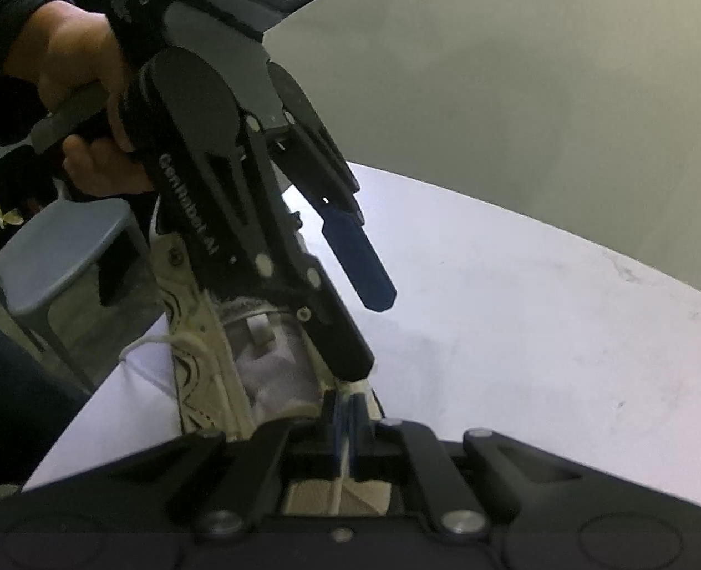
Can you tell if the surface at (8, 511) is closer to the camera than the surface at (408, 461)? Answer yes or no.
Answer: Yes
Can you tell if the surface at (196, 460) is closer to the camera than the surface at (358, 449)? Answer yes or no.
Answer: Yes
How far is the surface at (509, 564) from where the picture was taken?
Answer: 4.3 centimeters
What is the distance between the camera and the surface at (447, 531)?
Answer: 5.2 centimeters
